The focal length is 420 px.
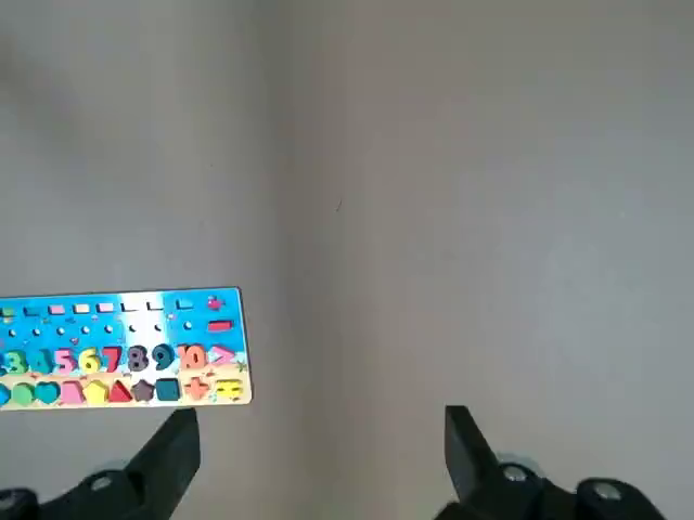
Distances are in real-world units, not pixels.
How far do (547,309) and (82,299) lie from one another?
2.161ft

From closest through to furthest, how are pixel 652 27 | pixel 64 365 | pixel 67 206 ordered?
pixel 652 27 < pixel 67 206 < pixel 64 365

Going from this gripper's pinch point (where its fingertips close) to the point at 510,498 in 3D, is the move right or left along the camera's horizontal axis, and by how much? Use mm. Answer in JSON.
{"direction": "right", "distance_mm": 42}

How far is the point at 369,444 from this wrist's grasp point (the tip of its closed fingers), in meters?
0.521

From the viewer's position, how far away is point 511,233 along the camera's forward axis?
0.556 metres

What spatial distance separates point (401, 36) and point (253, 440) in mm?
603

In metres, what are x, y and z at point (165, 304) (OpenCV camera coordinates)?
(-0.263, 0.062, 0.601)

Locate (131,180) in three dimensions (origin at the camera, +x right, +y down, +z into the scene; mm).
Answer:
(-296, -112, 571)

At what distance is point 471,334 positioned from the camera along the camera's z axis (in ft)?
1.919

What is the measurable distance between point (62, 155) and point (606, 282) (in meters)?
0.756

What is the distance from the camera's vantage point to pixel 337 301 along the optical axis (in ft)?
1.929

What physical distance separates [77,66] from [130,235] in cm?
22.8

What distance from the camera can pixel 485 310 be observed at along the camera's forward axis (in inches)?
22.74

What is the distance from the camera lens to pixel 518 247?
558mm

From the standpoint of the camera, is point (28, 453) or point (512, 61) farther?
point (28, 453)

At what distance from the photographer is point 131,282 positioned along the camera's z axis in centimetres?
59.9

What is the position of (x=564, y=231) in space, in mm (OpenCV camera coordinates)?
(284, -40, 549)

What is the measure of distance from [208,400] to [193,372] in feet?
0.161

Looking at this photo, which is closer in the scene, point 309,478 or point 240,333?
point 240,333

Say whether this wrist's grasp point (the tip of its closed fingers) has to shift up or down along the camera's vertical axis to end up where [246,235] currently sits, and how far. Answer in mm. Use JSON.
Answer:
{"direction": "up", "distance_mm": 91}

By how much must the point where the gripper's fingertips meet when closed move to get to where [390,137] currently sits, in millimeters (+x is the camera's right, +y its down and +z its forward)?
(63, -216, 385)

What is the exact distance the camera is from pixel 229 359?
61.1cm

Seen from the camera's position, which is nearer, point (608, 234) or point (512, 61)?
point (512, 61)

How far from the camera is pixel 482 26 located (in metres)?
0.505

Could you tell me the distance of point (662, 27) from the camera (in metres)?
0.489

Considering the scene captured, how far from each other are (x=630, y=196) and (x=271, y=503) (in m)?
0.681

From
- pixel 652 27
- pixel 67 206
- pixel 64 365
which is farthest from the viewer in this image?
pixel 64 365
